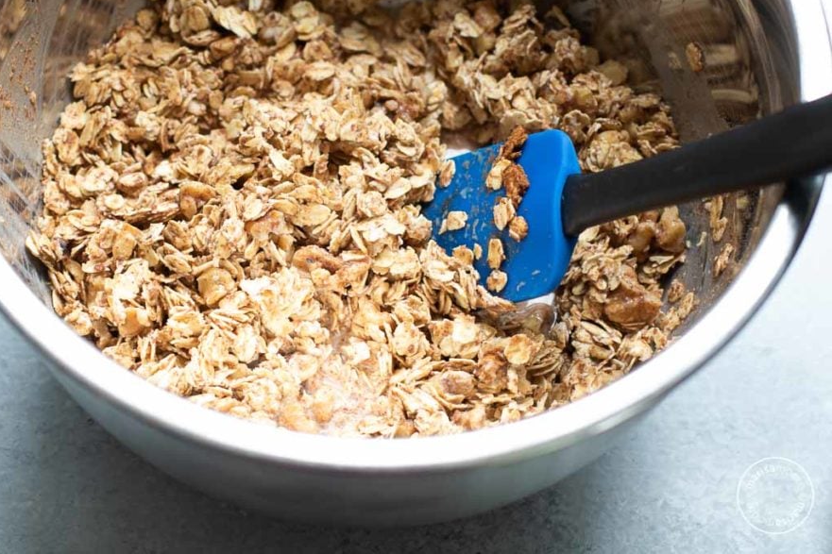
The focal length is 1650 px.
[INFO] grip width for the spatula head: 5.2 centimeters
